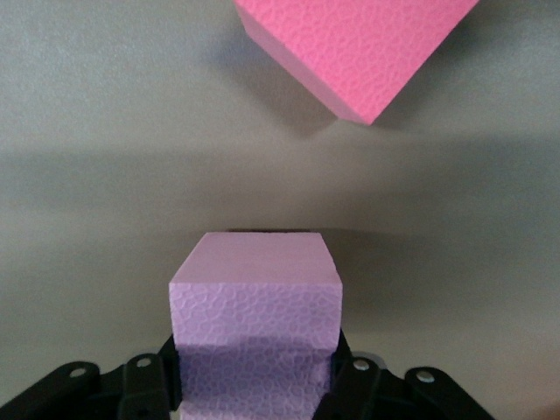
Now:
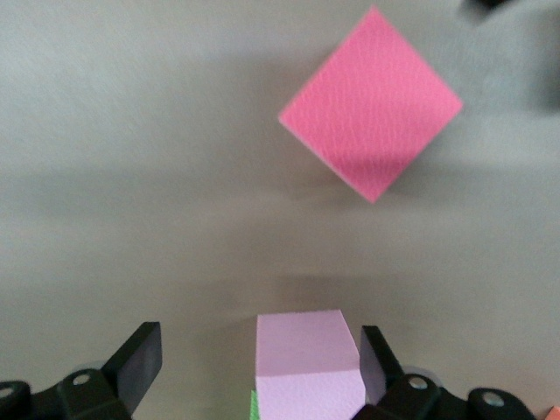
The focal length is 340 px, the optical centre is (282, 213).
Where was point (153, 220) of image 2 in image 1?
[97, 171]
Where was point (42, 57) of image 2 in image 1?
out of view
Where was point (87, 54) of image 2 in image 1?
out of view
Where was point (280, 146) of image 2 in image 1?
[251, 70]
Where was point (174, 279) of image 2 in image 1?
[129, 245]
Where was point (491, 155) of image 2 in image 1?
[527, 76]
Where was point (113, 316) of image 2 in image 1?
[60, 291]
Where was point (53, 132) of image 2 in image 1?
out of view
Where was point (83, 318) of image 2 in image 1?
[24, 293]
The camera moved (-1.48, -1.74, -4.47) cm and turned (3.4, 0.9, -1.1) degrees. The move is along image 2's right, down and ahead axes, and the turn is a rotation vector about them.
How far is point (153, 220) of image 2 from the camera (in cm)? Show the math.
Match in image 1: (97, 171)
Lens distortion: small
Without the rotation = (97, 171) rotated by (-3.4, -0.9, 1.1) degrees = (92, 187)
Disparity in x = 92 − 153 = -61 px
Pixels from centre = 92 − 282 = -190 px
Depth = (focal length × move right − pixels from centre × move ahead) / disparity = (340 × (-1.48) − (-190) × (-4.47)) / (-61) = (-503.2 − 849.3) / (-61) = -1352.5 / (-61) = 22.2 cm
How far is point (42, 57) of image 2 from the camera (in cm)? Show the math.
Match in image 1: out of view, so can't triangulate
Estimated depth ≈ 19.1 cm
